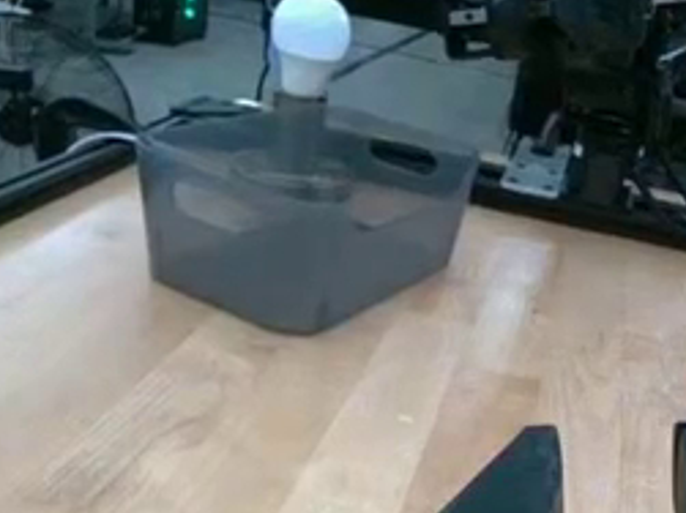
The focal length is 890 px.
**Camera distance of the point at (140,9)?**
around 5004 mm

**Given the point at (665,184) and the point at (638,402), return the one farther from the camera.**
the point at (665,184)

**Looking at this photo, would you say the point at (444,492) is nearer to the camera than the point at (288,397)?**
yes

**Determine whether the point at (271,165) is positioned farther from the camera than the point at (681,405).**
yes

